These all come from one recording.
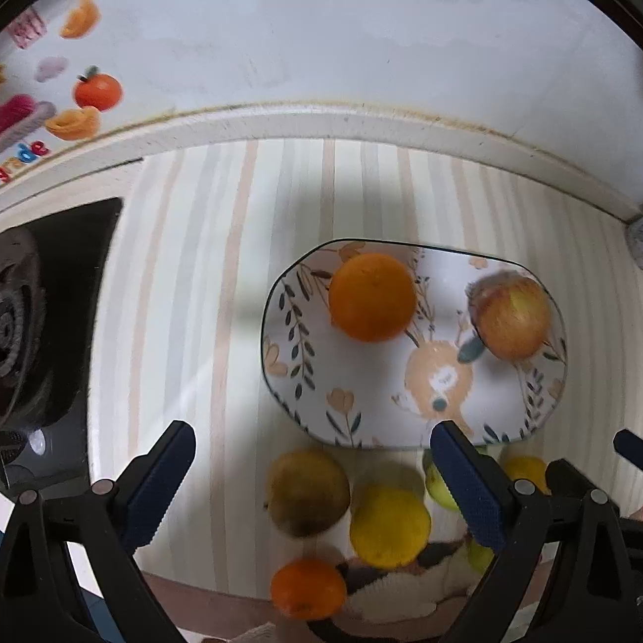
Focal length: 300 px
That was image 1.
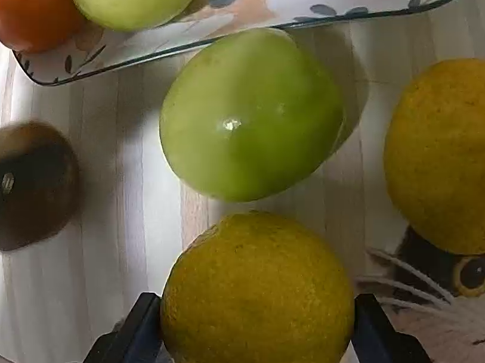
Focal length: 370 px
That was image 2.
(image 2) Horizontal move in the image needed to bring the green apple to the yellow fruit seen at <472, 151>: right.
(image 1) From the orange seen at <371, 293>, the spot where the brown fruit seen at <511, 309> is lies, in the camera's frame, 11 centimetres to the right, 1 centimetre down and 1 centimetre back.
